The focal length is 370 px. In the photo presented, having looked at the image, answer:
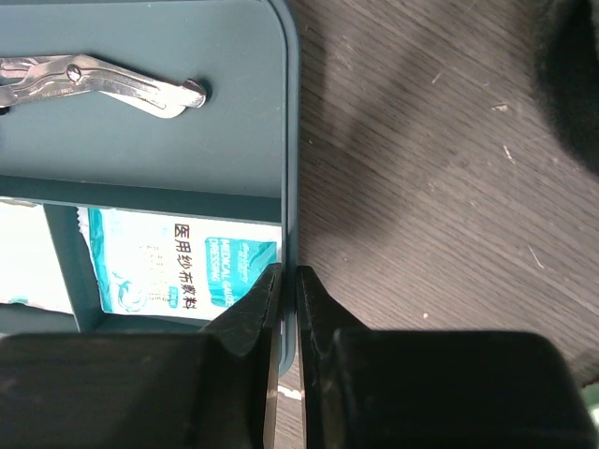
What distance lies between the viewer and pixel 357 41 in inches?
5.22

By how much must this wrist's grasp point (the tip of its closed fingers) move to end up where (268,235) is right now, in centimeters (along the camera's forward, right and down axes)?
(1.0, -0.9, -1.5)

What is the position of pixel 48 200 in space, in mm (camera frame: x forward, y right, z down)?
(161, -109, -12)

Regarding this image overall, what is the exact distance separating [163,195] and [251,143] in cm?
4.6

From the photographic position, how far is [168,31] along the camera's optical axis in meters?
0.14

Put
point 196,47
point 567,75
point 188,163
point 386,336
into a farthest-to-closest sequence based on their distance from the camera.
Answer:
point 188,163, point 196,47, point 567,75, point 386,336

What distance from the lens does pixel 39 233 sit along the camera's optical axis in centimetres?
18.1

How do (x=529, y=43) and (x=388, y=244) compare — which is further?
(x=388, y=244)

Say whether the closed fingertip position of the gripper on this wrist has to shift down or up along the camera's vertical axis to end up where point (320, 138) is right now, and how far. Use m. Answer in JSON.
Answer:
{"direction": "up", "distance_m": 0.054}

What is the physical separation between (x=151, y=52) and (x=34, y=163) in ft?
0.27

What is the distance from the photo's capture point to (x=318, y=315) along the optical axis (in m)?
0.09

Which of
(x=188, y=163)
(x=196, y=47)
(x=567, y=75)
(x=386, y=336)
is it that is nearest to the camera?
(x=386, y=336)

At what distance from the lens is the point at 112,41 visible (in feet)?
0.47

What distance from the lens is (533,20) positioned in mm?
121

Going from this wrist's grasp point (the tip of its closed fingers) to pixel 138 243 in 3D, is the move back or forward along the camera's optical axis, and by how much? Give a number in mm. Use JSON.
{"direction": "forward", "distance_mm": 24}

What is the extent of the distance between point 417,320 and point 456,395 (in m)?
0.16

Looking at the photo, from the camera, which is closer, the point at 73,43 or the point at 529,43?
the point at 529,43

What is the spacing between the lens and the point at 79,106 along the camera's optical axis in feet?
0.52

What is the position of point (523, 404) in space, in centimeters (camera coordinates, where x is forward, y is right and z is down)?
(3.1, 1.9, 1.5)

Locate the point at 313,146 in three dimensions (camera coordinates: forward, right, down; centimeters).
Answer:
(15.1, 0.8, -3.4)

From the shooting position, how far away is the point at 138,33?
14.2 centimetres

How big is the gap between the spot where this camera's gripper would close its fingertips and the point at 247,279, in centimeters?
2.8

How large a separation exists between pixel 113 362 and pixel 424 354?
0.03 metres

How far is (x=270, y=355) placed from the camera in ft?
0.26

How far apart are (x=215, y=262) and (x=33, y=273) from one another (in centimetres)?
10.5

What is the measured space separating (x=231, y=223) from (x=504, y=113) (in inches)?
4.53
